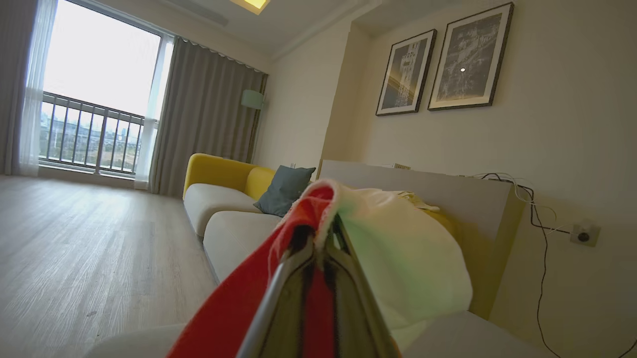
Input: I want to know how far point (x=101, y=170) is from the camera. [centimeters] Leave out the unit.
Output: 293.8
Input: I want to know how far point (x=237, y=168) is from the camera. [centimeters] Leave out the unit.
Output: 272.7
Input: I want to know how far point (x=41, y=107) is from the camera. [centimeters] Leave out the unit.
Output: 250.7
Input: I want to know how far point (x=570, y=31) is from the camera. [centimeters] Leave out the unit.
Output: 104.6
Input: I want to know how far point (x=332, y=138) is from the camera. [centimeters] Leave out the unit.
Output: 224.1
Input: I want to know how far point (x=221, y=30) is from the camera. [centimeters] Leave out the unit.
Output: 318.7
